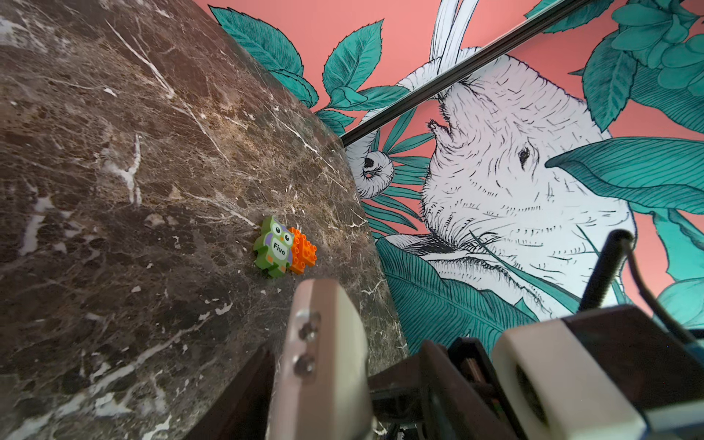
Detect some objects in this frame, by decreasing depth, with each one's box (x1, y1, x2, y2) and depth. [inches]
1. orange plastic toy: [289, 228, 317, 275], 14.8 in
2. green owl toy: [254, 217, 294, 278], 12.7 in

